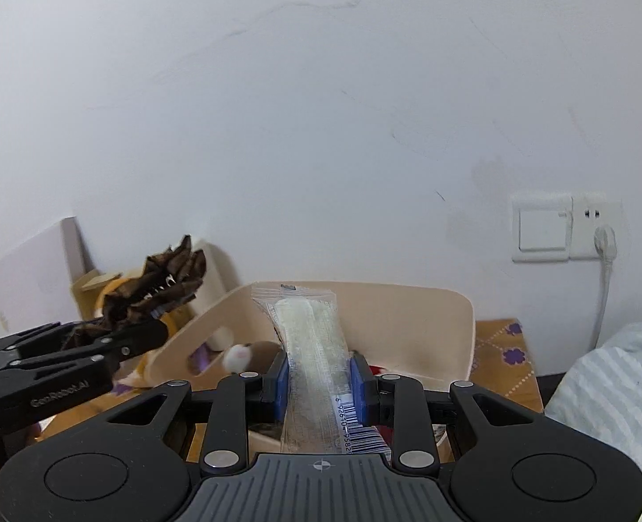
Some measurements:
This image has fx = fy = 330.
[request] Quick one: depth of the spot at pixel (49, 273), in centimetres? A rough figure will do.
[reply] 58
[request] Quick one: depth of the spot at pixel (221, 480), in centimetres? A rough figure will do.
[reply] 5
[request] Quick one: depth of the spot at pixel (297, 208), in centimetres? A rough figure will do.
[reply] 45
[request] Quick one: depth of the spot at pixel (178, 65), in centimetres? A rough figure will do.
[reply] 39
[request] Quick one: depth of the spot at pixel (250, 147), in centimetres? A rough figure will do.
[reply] 43
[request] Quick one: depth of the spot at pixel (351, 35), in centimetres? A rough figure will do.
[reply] 33
